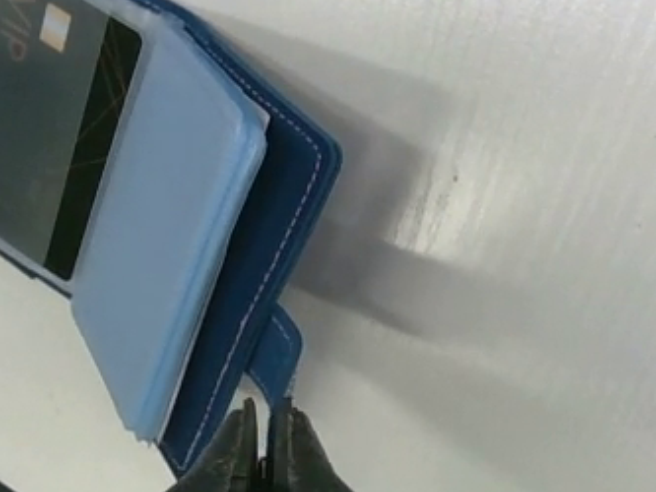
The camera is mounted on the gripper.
The lateral move that lines the hand up with the card holder at pixel x=245, y=339 is 0.7 centimeters left.
The lateral move that lines the hand up with the black credit card at pixel x=52, y=60 is 6.4 centimeters left.
The gripper's remaining advance to be level with the card holder at pixel x=245, y=339 is 3.4 centimeters.
Along where the gripper points, the separation between its tips and the black credit card at pixel x=52, y=60 is 11.9 centimeters.
